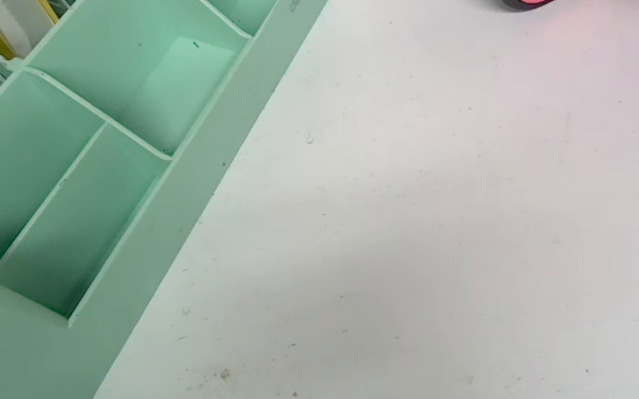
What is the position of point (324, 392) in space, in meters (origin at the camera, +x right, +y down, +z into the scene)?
(0.005, 0.081, 0.267)

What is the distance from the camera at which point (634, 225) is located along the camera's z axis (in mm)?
260

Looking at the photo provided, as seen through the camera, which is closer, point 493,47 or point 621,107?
point 621,107

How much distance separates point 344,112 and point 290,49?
0.055 meters

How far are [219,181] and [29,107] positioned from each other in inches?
3.79

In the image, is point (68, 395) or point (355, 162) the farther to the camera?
point (355, 162)

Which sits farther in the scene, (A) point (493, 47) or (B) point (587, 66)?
(A) point (493, 47)

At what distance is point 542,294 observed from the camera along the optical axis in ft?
0.848

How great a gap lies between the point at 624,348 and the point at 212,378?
0.626 feet

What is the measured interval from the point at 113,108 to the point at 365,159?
13.9 cm

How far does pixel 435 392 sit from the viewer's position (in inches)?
10.01

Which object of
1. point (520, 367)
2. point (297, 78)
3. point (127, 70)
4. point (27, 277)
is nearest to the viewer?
point (520, 367)

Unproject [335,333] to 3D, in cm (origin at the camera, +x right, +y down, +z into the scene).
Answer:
(1.0, 5.9, 27.7)

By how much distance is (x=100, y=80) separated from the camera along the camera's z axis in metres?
0.309

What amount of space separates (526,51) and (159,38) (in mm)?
219

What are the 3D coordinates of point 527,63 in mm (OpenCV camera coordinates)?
(127, -77, 314)

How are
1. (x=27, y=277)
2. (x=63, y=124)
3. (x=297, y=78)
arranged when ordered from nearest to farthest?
(x=27, y=277) → (x=63, y=124) → (x=297, y=78)

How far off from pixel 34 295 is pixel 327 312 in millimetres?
129

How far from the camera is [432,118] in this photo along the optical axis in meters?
0.314

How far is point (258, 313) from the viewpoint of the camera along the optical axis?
0.290m

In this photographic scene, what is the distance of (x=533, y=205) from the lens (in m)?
0.278

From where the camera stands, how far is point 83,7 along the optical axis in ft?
0.944

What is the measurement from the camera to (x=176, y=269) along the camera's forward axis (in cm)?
31.1
